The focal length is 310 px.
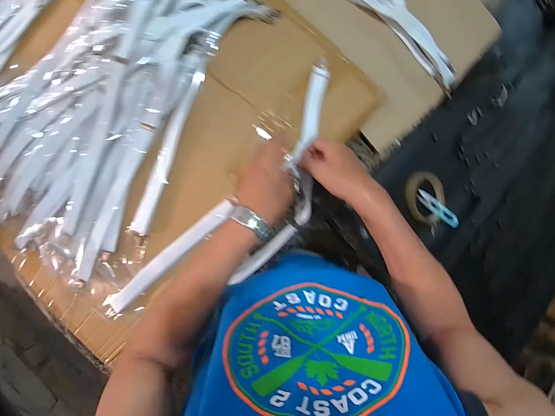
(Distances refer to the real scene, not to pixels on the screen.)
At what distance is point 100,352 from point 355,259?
0.570m

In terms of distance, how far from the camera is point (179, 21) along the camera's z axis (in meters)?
0.396

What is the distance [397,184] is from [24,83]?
0.788 m

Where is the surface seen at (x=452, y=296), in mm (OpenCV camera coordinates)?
(228, 109, 334)

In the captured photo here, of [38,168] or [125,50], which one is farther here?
[38,168]

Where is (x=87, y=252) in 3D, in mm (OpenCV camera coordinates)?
(-341, 80, 470)

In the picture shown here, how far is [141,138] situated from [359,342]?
0.439 m

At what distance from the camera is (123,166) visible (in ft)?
1.521

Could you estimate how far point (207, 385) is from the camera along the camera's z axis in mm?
230

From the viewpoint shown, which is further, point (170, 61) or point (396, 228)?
point (170, 61)

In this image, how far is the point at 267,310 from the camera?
0.331 metres

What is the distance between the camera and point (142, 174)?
47.9cm

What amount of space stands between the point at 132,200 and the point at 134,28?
0.946ft

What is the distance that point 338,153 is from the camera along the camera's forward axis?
1.394 ft

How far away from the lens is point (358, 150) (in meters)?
0.554

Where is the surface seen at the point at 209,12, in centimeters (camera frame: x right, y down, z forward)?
(-10.2, -32.6, 42.1)

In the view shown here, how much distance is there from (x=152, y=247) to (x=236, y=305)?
0.772ft

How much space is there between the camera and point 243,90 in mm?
491

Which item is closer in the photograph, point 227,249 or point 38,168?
point 227,249

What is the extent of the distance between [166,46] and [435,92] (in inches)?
20.35

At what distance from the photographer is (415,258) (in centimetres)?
35.8
